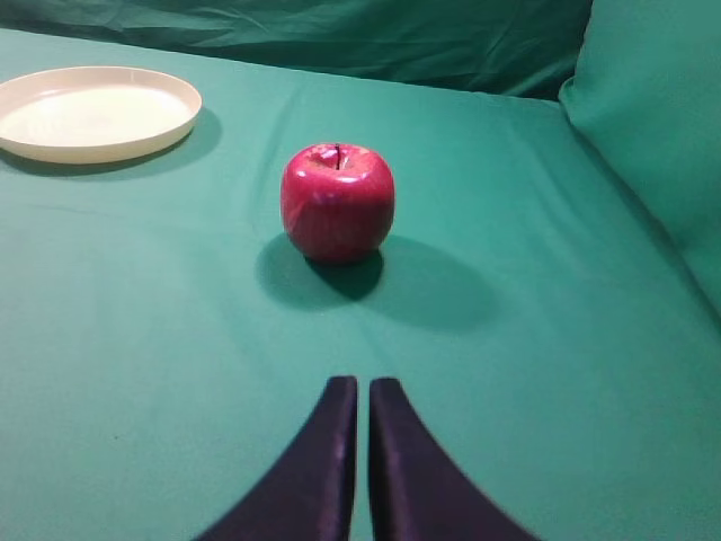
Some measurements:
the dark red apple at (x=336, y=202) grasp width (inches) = 3
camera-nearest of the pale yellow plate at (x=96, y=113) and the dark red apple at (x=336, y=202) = dark red apple
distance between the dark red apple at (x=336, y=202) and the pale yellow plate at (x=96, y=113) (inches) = 12
